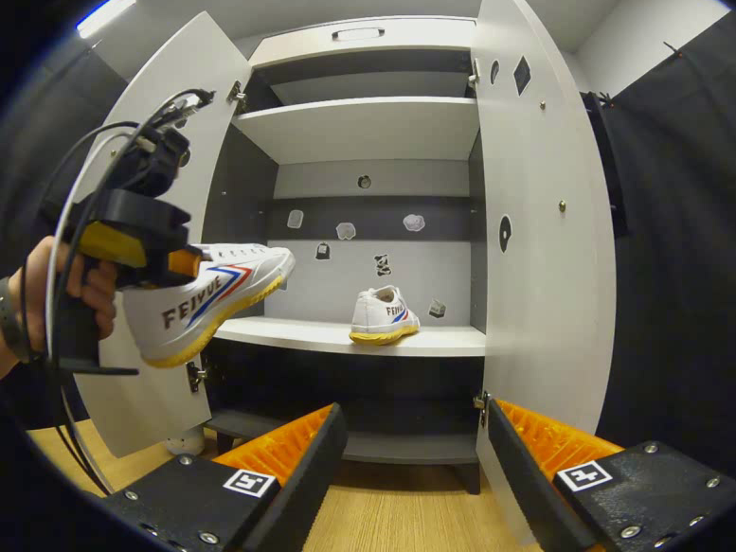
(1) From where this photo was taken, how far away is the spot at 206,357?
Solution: Around 20.6 in.
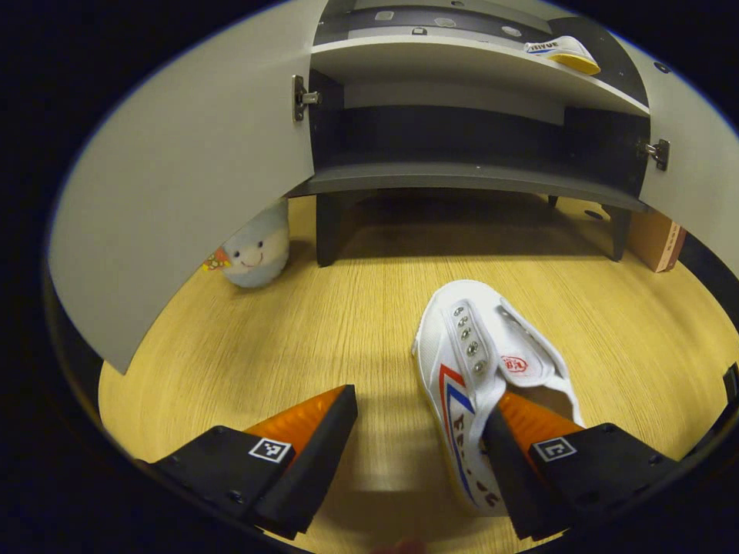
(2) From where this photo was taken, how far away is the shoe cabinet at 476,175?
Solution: Around 8.6 in.
